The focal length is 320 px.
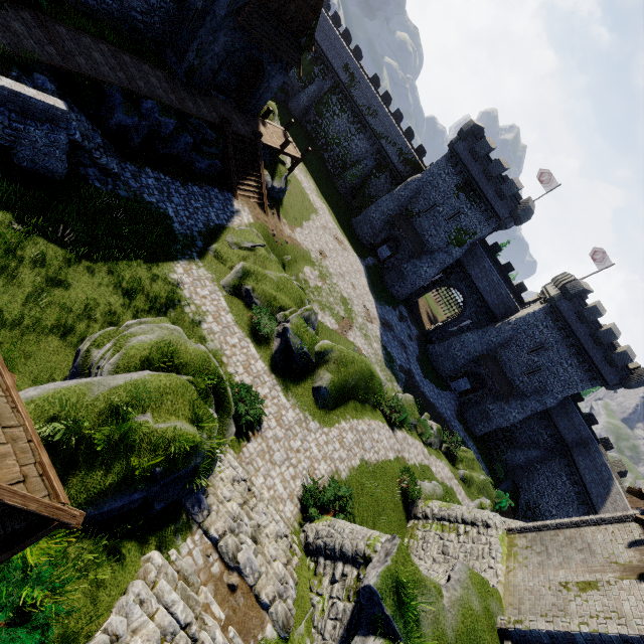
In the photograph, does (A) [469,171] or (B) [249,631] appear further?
(A) [469,171]

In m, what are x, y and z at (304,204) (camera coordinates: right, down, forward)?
(-1.85, -12.31, 33.81)

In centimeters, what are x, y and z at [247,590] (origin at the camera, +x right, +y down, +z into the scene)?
(-198, 708, 850)

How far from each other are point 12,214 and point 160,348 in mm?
7794

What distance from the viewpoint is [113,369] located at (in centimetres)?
873

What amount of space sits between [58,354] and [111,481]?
6000mm

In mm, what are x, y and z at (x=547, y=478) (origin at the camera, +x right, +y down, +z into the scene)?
(25388, 17585, 36188)

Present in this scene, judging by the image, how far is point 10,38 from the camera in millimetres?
12062

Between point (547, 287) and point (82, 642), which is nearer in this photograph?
point (82, 642)

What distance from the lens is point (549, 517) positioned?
111 ft

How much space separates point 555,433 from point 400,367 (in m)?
21.3

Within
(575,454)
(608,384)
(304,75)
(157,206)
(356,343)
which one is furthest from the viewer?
(304,75)

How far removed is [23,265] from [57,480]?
1128 centimetres

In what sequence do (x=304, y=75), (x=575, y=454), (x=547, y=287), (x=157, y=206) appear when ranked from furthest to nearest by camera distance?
1. (x=304, y=75)
2. (x=547, y=287)
3. (x=575, y=454)
4. (x=157, y=206)

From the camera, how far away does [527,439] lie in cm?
3919

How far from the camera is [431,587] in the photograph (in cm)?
986

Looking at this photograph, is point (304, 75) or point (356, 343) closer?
point (356, 343)

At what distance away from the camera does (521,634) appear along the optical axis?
35.2 ft

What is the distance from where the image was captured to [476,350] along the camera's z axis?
37.9 metres

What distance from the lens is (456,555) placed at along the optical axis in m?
14.6

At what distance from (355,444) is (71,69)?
2134 centimetres

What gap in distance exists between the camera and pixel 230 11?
17.3m

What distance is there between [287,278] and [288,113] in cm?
3591
